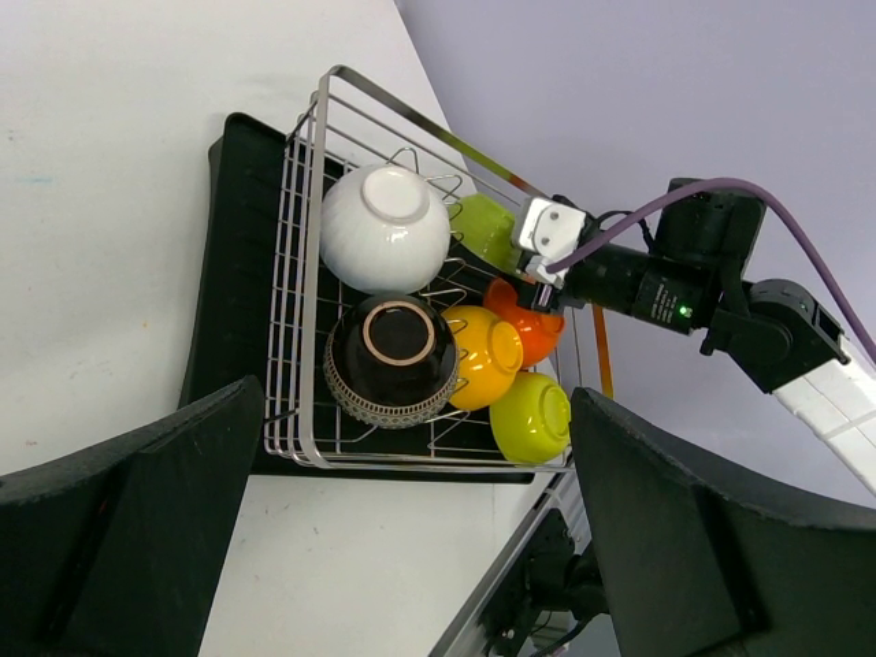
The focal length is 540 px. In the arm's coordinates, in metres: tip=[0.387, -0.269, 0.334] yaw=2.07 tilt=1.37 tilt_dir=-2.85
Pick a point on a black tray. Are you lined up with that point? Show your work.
Black tray: pixel (233, 318)
Where the gripper would land if it went straight down: (90, 485)
Gap right in the picture ≈ 0.059 m
Gap up in the picture ≈ 0.129 m
Picture right, in the arm's axes = (cos(yaw), sin(yaw)) = (cos(2.07), sin(2.07)) = (-0.479, 0.878)
Picture up, in the arm's axes = (-sin(yaw), cos(yaw)) = (-0.878, -0.479)
Move = gap right × picture right + gap up × picture up = 0.059 × (-0.479, 0.878) + 0.129 × (-0.878, -0.479) = (-0.142, -0.010) m
Goal = tip + move = (0.387, -0.269) + (-0.142, -0.010) = (0.245, -0.279) m
Distance to move = √((-0.142)² + (-0.010)²) = 0.142 m
Lined up (within 0.02 m)? 0.142 ≥ 0.02, so no
